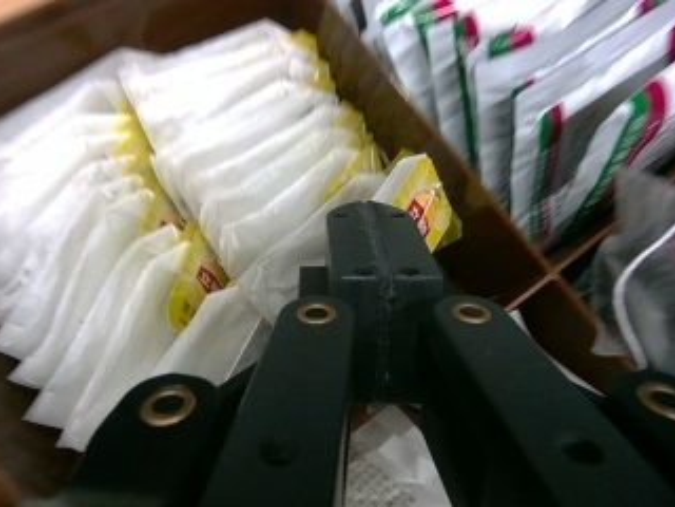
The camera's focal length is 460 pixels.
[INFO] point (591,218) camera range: 14 cm
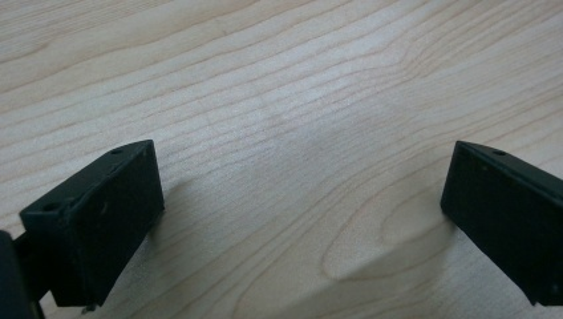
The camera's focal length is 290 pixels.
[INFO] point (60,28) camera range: 13 cm
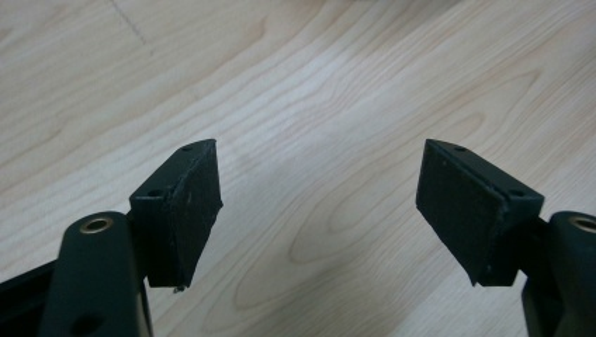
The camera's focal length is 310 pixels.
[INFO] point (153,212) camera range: 7 cm
